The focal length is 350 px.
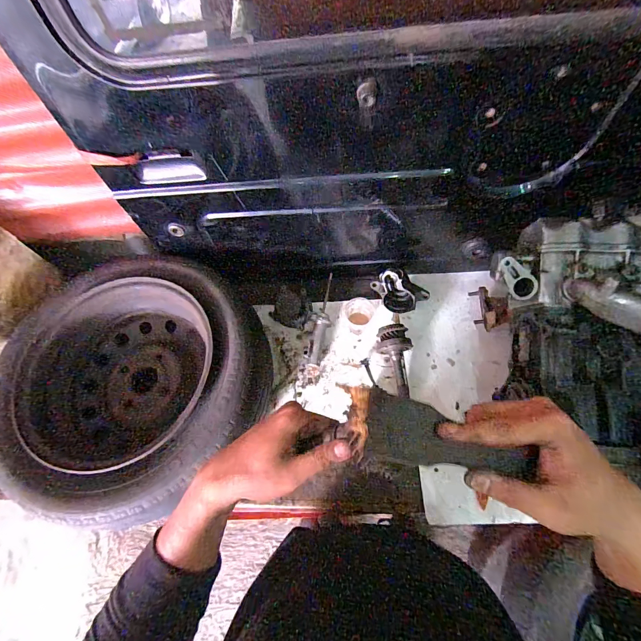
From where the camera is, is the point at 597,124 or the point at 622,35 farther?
the point at 597,124

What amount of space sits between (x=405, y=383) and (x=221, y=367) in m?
0.401

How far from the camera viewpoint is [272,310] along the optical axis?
33.68 inches

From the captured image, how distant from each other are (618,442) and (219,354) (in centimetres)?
66.1

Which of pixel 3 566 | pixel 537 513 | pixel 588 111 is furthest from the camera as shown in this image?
pixel 3 566

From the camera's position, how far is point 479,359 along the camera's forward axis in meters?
0.792

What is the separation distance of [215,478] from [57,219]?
79.9cm

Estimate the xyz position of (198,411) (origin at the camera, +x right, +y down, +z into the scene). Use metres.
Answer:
(-0.215, 0.160, 0.609)

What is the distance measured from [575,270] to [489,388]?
31.6cm

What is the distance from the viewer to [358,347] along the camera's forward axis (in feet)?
2.717

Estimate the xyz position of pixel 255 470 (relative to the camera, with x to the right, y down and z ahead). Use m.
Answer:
(-0.056, 0.130, 0.299)

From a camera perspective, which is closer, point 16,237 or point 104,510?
point 104,510

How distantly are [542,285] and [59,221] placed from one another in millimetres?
1002

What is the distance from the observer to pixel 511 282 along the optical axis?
569 millimetres

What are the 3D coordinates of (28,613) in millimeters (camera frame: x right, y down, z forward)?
(-1144, 1148, 1348)

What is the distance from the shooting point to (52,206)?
0.783 m

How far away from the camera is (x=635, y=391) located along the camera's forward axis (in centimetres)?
50.9

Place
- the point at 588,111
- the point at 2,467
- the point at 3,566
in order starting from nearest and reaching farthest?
1. the point at 588,111
2. the point at 2,467
3. the point at 3,566

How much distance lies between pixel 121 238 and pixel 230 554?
108.3cm

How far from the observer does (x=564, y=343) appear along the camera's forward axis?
21.63 inches

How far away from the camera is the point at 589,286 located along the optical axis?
0.504 metres

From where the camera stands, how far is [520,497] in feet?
0.785
